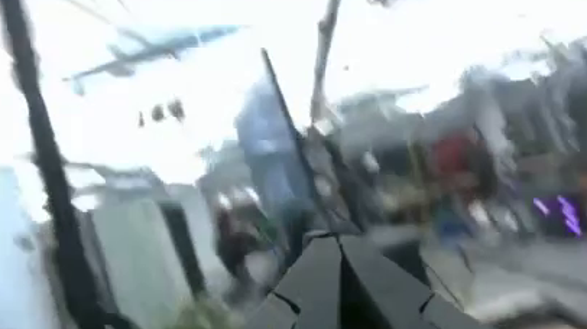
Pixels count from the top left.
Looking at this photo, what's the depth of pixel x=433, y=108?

Pixel x=433, y=108 sits about 417.0 centimeters away.

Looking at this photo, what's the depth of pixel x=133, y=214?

Pixel x=133, y=214 sits about 379.8 centimeters away.

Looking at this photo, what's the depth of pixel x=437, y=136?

Pixel x=437, y=136 sits about 416.3 centimeters away.

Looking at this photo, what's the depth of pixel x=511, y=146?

Pixel x=511, y=146 sits about 415.0 centimeters away.

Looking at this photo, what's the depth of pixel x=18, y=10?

Pixel x=18, y=10 sits about 67.9 centimeters away.

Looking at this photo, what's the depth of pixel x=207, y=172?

Pixel x=207, y=172 sits about 397.9 centimeters away.

